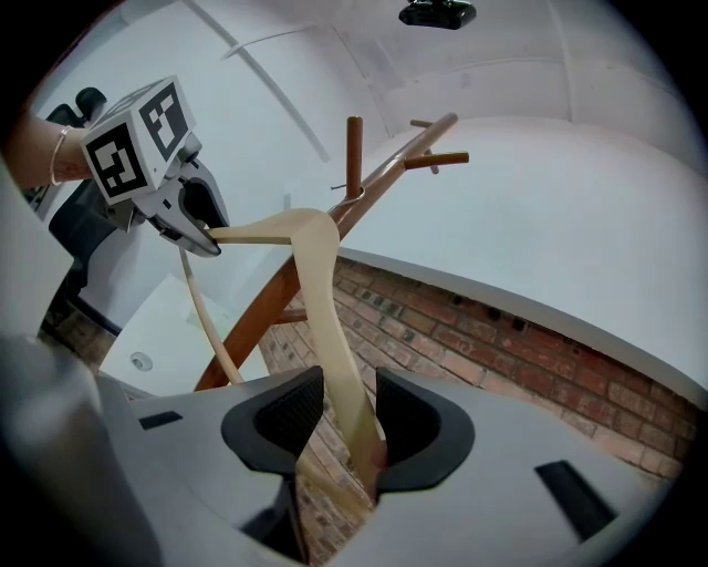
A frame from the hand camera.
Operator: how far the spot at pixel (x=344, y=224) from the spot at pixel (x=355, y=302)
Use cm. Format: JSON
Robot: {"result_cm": 50.5}
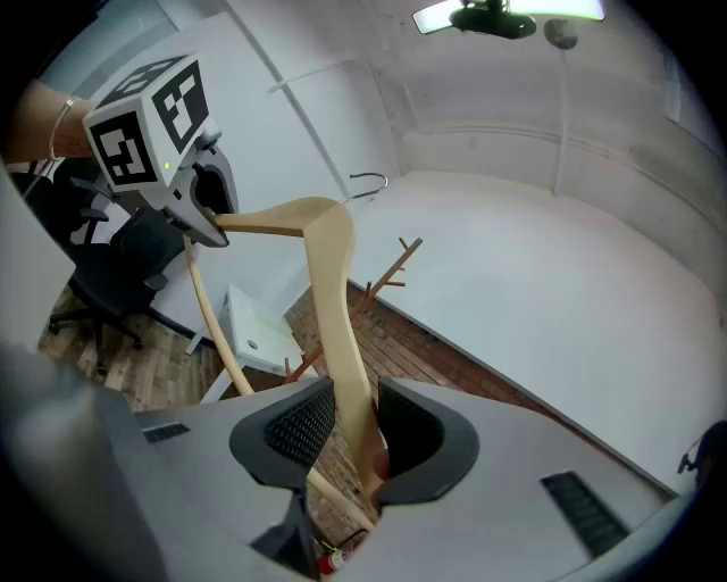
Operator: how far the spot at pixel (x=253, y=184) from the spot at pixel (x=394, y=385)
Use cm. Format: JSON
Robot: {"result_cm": 152.0}
